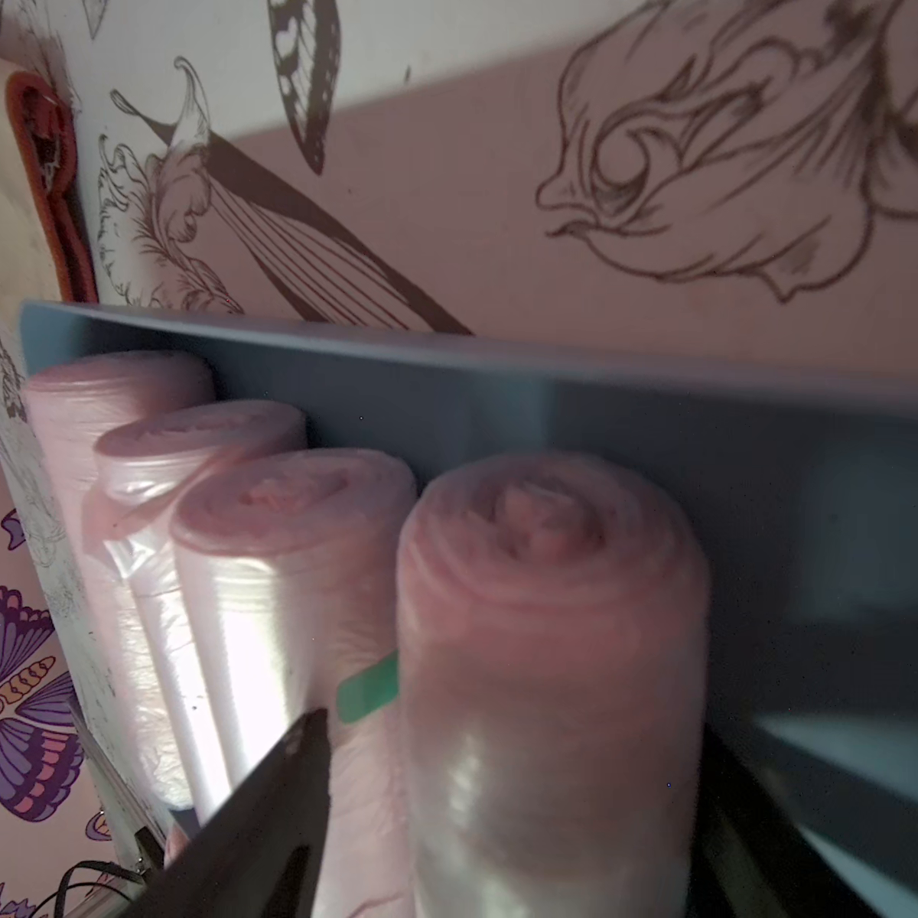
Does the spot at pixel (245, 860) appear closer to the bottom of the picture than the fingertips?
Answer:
yes
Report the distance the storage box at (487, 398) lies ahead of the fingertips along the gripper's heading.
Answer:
around 3 centimetres
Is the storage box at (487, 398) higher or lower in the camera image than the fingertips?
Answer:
higher
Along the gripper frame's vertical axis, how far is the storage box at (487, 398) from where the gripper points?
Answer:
up 5 centimetres
